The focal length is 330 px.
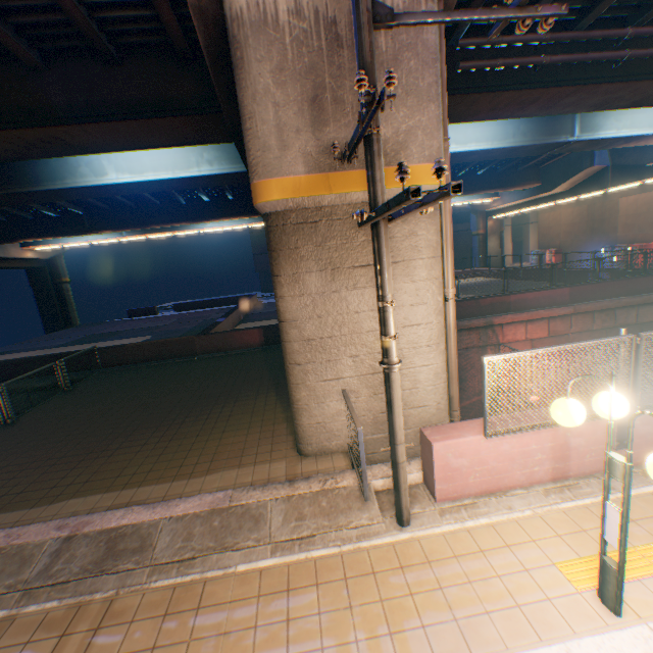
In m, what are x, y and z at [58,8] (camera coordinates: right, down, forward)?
(-5.64, -6.69, 6.87)

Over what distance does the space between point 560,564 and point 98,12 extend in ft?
41.4

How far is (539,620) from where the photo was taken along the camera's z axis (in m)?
3.26

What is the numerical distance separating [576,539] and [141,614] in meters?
5.32

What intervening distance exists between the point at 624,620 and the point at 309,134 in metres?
6.92

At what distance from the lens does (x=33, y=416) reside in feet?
32.3

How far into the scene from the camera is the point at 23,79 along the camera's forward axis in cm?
802

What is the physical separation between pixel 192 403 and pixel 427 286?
7324 millimetres

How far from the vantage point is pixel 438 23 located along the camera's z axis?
11.6ft

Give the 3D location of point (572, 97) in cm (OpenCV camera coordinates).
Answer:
(770, -716, 1020)

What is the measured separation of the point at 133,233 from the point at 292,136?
29.7 metres

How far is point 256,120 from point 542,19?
380 centimetres

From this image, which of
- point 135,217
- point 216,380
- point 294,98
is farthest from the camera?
point 135,217

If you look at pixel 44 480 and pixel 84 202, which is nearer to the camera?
pixel 44 480

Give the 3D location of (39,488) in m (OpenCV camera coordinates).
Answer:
(-5.43, 3.06, 6.17)

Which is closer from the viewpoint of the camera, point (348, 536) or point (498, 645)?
point (498, 645)

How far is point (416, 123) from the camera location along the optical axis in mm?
5230

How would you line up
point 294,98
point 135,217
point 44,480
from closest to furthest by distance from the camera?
point 294,98 → point 44,480 → point 135,217

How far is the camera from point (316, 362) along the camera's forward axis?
19.1 feet

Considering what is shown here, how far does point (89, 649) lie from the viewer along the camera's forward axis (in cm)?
348

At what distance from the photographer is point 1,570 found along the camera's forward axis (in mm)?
4445

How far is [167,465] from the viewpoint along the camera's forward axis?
641 cm

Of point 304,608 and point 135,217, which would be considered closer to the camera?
point 304,608
